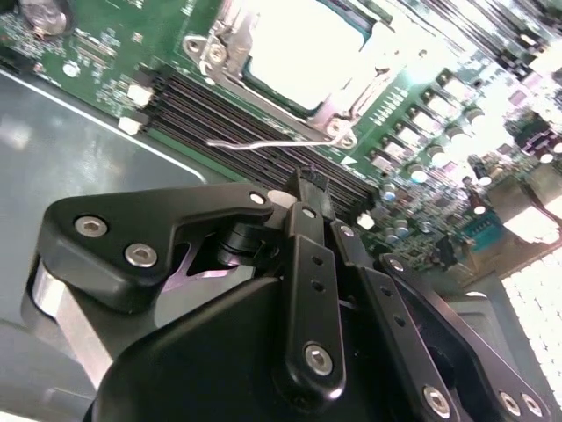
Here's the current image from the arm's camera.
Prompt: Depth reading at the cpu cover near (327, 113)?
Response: 17.7 cm.

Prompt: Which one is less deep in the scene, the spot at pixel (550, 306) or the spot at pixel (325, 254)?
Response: The spot at pixel (325, 254).

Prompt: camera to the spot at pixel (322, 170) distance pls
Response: 20.7 cm.

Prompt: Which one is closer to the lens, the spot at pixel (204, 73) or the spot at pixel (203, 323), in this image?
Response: The spot at pixel (203, 323).

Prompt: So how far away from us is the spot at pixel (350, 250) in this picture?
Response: 11.8 cm.

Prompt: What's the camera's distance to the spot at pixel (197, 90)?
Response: 18.1 cm.

